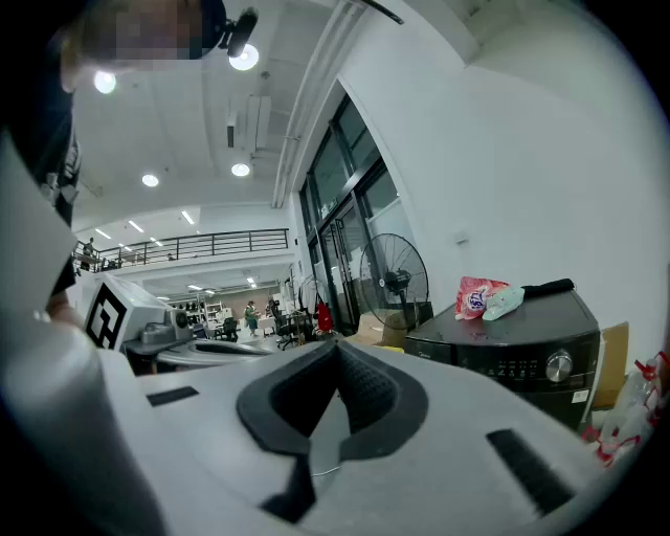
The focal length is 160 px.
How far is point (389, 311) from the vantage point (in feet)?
5.626

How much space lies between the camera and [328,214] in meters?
3.256

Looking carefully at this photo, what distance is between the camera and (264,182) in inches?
190.78

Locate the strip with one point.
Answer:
(503,361)

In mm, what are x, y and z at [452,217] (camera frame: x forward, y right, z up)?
(985, 862, 345)

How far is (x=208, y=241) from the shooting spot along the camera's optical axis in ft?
14.217

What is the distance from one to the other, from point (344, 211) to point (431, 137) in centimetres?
201.8

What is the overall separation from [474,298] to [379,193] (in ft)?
6.823

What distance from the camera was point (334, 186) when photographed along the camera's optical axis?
3.273m

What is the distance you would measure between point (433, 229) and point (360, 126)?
253.8 cm

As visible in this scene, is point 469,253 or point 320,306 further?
point 320,306

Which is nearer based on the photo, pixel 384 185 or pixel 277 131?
pixel 384 185

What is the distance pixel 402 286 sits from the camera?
48.82 inches

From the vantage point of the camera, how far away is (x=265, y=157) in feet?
13.000

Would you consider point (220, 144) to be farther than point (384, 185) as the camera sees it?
Yes

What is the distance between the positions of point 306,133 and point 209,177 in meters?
3.311

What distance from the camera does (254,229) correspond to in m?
4.945

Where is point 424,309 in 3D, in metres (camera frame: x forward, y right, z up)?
(1.628, 1.011, -0.517)
